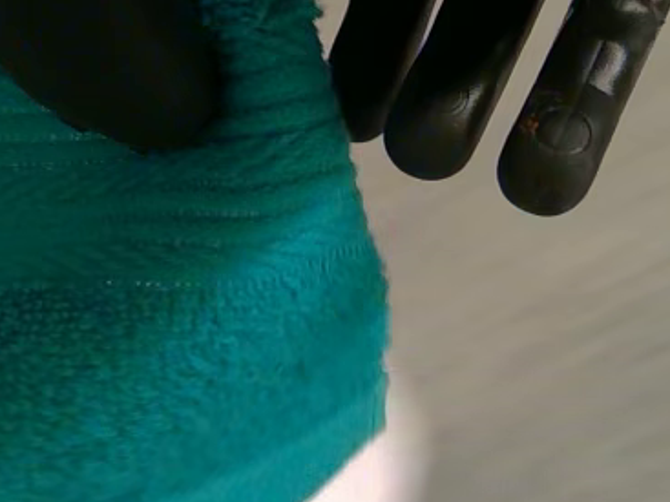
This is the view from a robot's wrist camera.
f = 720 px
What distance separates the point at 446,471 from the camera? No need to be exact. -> 690 mm
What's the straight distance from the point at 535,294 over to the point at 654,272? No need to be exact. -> 95 mm
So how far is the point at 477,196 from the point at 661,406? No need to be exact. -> 235 mm
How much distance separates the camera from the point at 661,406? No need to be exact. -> 614 mm
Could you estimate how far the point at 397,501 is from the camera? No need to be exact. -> 611 mm
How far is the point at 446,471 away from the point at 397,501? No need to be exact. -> 94 mm
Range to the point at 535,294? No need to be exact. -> 613 mm
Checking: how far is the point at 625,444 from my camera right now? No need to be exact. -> 633 mm
